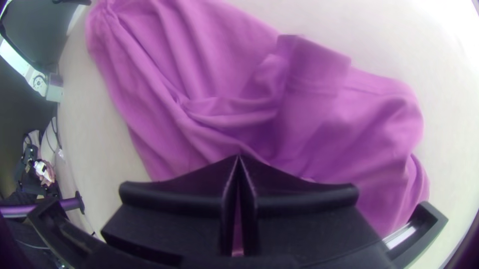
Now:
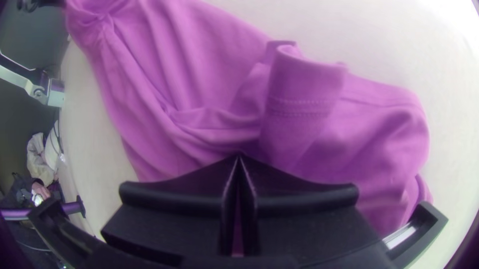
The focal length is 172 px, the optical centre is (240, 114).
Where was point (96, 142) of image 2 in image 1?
[99, 136]
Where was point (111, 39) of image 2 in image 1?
[117, 32]
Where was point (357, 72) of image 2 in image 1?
[356, 65]
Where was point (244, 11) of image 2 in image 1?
[253, 8]
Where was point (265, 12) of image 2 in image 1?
[273, 9]
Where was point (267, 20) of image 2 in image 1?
[275, 17]
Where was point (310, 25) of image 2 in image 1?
[314, 23]
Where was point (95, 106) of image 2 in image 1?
[98, 100]
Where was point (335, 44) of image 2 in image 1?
[336, 40]
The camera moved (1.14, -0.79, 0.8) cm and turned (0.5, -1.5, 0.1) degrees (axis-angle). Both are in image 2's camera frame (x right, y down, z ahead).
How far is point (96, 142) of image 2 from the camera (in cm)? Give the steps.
Match in image 1: (99, 136)
Lens distortion: too large to triangulate
Depth ~ 18.9 cm
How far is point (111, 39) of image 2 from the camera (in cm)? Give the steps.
Match in image 1: (117, 32)
Lens distortion: too large to triangulate
Depth ~ 16.4 cm
